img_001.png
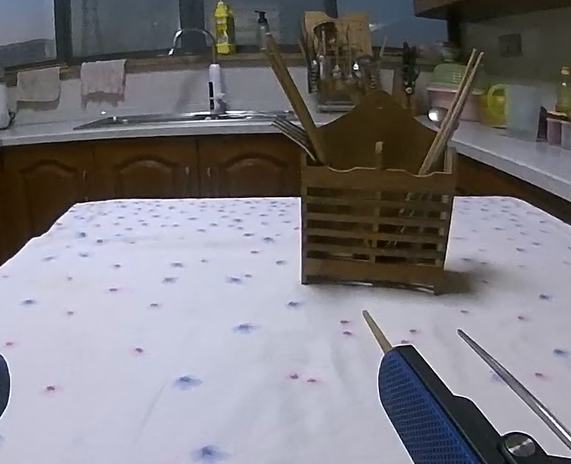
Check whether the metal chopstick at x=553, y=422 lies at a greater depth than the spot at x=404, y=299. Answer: nope
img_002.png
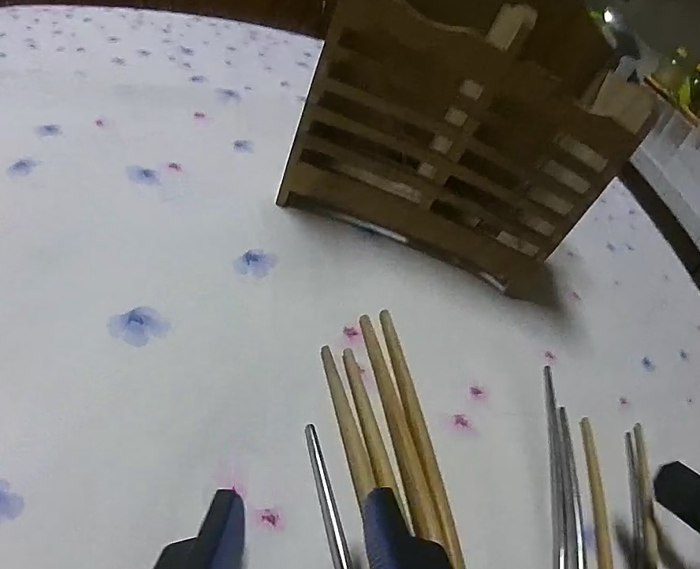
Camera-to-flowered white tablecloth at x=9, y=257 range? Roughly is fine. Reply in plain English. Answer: Its depth is about 0.16 m.
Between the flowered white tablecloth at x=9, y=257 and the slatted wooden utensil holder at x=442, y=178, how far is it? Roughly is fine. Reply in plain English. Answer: 0.19 m or so.
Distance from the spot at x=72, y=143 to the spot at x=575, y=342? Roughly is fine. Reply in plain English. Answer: Around 0.30 m, point to point.
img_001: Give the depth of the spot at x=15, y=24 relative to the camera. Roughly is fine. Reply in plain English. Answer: The depth is 1.80 m.
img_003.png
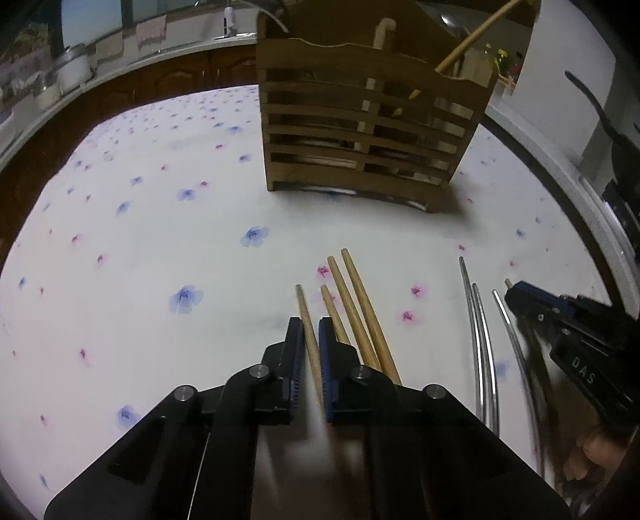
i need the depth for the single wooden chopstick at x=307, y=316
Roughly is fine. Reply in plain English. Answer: Estimated at 0.13 m.
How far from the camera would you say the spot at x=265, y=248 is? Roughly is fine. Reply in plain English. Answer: 0.15 m from the camera.
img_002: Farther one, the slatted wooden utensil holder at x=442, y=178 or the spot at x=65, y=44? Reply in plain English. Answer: Looks like the spot at x=65, y=44.
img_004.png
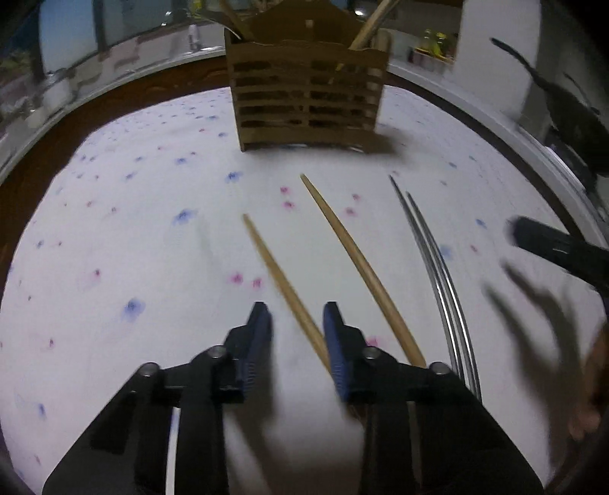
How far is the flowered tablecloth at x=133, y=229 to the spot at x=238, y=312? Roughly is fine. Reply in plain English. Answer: Approximately 0.12 m.
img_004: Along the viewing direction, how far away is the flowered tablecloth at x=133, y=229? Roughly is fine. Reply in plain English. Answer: 0.16 m.
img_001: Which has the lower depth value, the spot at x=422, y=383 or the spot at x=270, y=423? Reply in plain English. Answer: The nearer one is the spot at x=422, y=383.
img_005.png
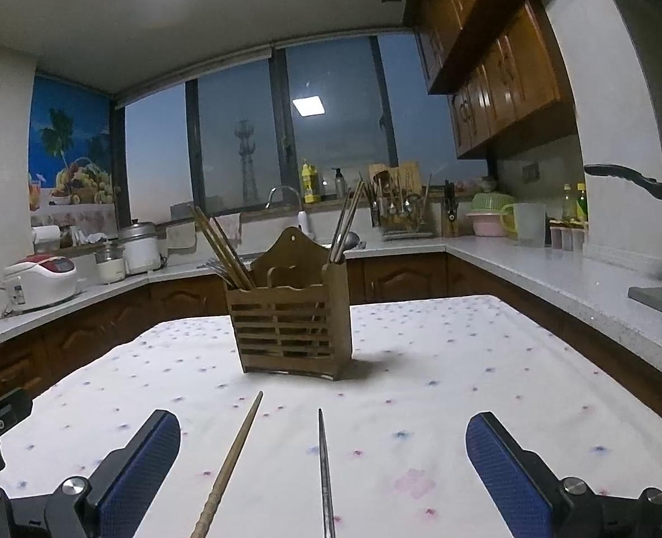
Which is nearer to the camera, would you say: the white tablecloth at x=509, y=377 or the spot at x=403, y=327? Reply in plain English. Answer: The white tablecloth at x=509, y=377 is in front.
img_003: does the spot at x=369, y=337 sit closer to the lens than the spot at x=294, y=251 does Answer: yep
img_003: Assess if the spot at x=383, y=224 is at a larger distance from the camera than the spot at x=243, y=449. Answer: yep
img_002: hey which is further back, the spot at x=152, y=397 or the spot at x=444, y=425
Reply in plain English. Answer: The spot at x=444, y=425 sits farther back.
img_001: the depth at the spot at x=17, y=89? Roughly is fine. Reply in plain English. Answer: The camera is 1.74 m from the spot at x=17, y=89.
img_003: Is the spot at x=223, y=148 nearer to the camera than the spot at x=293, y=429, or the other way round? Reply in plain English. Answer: The spot at x=293, y=429, by the look of it.
